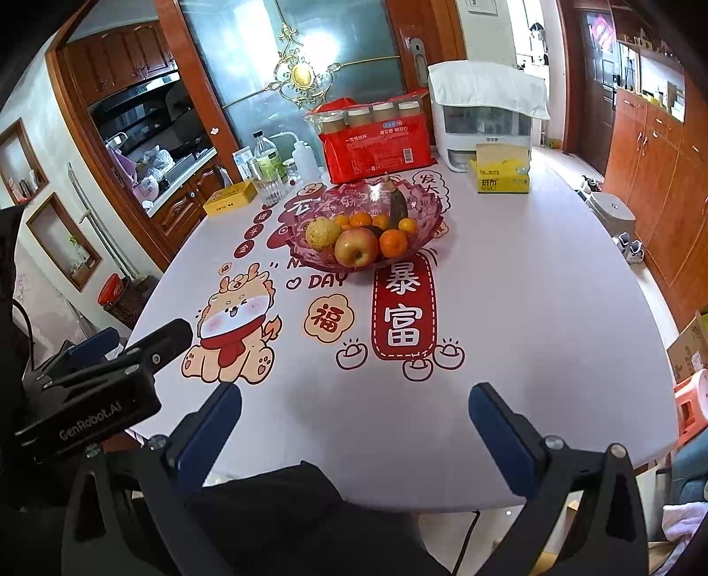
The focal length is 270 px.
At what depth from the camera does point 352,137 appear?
1.935 feet

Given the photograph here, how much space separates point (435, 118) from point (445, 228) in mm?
340

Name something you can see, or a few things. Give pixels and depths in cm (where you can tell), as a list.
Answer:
- white tablecloth [531,310]: 34.3 cm
- dark upright banana [398,204]: 46.0 cm
- yellow pear [323,233]: 42.5 cm
- red-yellow apple [356,251]: 38.7 cm
- pink glass fruit bowl [432,217]

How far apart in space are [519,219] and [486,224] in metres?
0.082

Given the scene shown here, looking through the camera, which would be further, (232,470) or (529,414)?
(232,470)

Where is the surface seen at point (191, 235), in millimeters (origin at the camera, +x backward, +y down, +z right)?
(-767, -234, -547)

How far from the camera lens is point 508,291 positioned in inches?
14.69

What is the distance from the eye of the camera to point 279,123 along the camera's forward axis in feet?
2.373

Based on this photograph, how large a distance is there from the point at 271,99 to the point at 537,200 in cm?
82.8

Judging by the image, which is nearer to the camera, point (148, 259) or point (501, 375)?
point (501, 375)

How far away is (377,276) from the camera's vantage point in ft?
1.489

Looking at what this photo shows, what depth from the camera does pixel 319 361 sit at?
37.7 cm

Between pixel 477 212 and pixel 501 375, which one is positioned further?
pixel 477 212

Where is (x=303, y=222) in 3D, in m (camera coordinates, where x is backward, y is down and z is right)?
(-0.504, -0.161, -0.100)

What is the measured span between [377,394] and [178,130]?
2.728 meters

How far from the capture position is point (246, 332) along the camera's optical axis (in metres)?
0.444

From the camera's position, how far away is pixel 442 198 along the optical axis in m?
0.557

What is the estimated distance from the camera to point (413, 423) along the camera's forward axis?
11.61 inches
